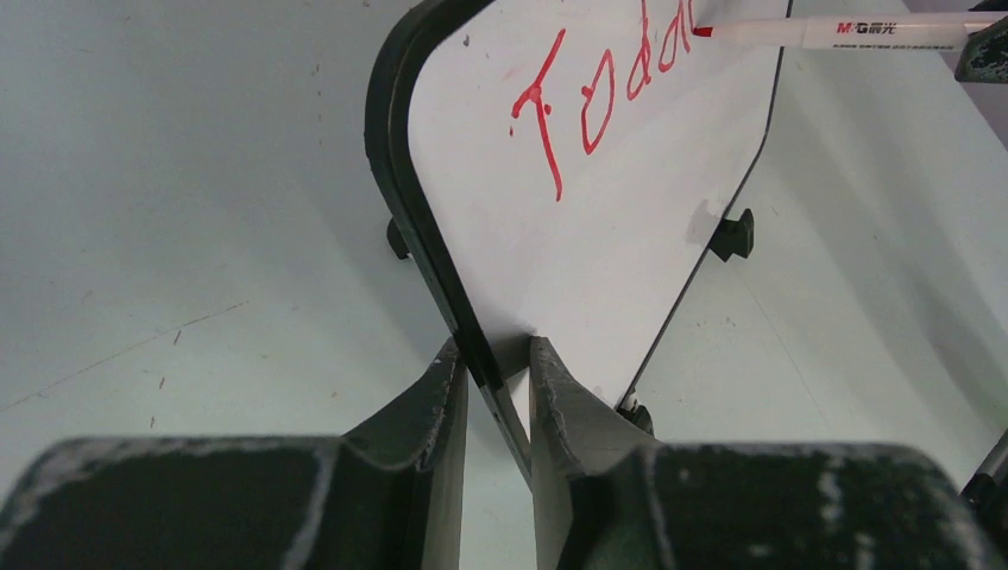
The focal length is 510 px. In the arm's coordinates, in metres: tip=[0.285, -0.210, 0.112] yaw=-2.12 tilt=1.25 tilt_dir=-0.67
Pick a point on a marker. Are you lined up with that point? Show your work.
Marker: at (936, 32)
Where the gripper would land, going straight down: (427, 401)
Gap right in the picture ≈ 0.107 m
Gap up in the picture ≈ 0.086 m
Picture right, in the arm's axes = (cos(yaw), sin(yaw)) = (cos(-2.12), sin(-2.12)) = (-0.522, -0.853)
Picture up, in the arm's axes = (-sin(yaw), cos(yaw)) = (0.853, -0.522)
Move = gap right * picture right + gap up * picture up = 0.107 * (-0.522, -0.853) + 0.086 * (0.853, -0.522) = (0.018, -0.136) m
New position = tip + move = (0.285, -0.210) + (0.018, -0.136) = (0.303, -0.346) m
Distance to move = sqrt(0.018^2 + (-0.136)^2) = 0.137 m
Lined up (within 0.02 m)? 0.137 >= 0.02, so no
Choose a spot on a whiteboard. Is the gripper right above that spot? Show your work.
Whiteboard: at (586, 118)
Where the gripper would land, going straight down: (427, 401)
Gap right in the picture ≈ 0.009 m
Gap up in the picture ≈ 0.055 m
Picture right, in the arm's axes = (cos(yaw), sin(yaw)) = (cos(-2.12), sin(-2.12)) = (-0.522, -0.853)
Picture up, in the arm's axes = (-sin(yaw), cos(yaw)) = (0.853, -0.522)
Move = gap right * picture right + gap up * picture up = 0.009 * (-0.522, -0.853) + 0.055 * (0.853, -0.522) = (0.042, -0.036) m
New position = tip + move = (0.285, -0.210) + (0.042, -0.036) = (0.327, -0.246) m
Distance to move = sqrt(0.042^2 + (-0.036)^2) = 0.055 m
Lined up (within 0.02 m)? 0.055 >= 0.02, so no
